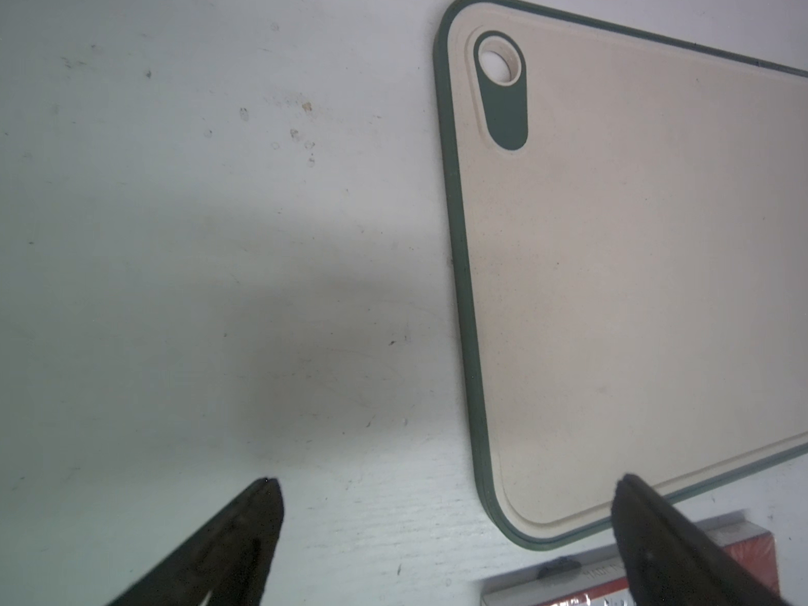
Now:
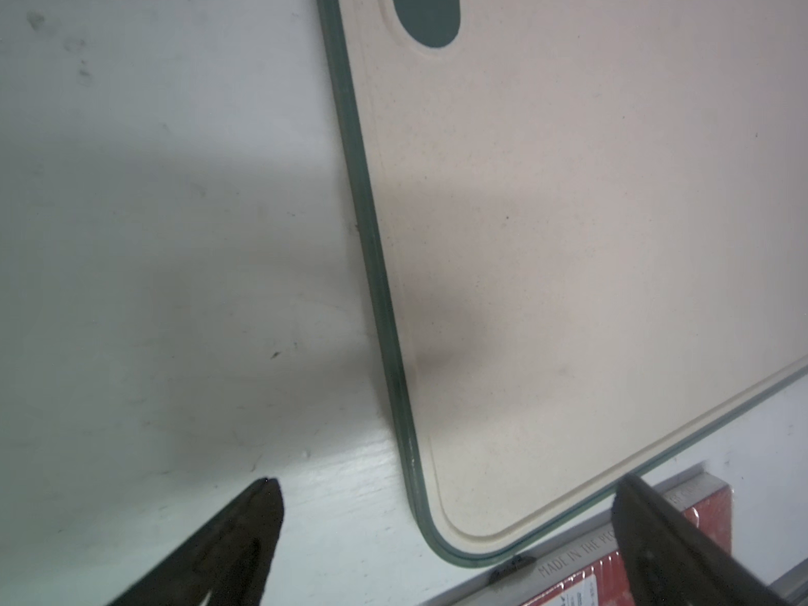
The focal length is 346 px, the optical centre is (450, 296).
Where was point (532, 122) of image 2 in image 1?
[576, 198]
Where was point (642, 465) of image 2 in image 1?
[676, 492]
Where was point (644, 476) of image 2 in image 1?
[682, 508]
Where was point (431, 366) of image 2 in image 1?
[498, 368]
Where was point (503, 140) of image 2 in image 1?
[555, 209]
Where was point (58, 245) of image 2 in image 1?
[282, 253]
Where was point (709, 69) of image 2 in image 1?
[714, 168]
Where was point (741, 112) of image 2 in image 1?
[746, 199]
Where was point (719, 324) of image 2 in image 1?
[745, 373]
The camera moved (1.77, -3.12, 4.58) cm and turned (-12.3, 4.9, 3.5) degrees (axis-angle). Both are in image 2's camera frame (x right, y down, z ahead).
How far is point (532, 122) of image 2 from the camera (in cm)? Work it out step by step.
Same point in image 1: (576, 198)
Lens distortion: small, but non-square pixels can throw off triangulation
Estimated depth ≈ 14.8 cm
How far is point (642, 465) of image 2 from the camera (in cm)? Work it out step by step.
Same point in image 1: (676, 492)
Lens distortion: small, but non-square pixels can throw off triangulation
Estimated depth ≈ 19.1 cm
